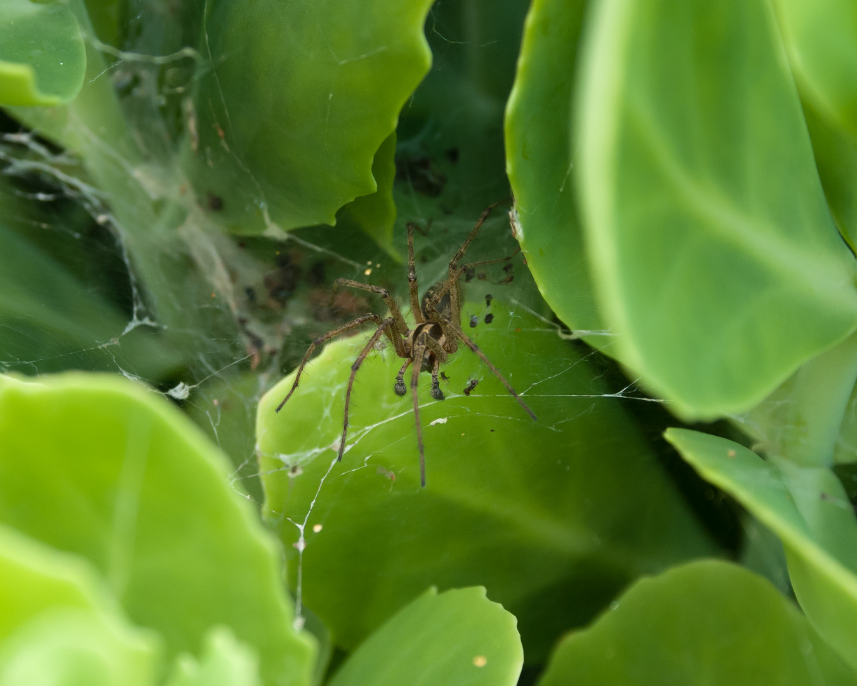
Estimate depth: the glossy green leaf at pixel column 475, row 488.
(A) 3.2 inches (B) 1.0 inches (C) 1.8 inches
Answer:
A
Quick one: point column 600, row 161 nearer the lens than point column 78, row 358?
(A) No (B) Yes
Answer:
B
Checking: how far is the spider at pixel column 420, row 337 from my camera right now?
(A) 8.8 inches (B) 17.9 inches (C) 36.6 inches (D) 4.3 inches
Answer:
D
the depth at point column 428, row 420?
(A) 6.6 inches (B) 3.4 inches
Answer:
B
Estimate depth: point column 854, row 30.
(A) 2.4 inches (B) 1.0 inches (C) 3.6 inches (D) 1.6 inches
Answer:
A
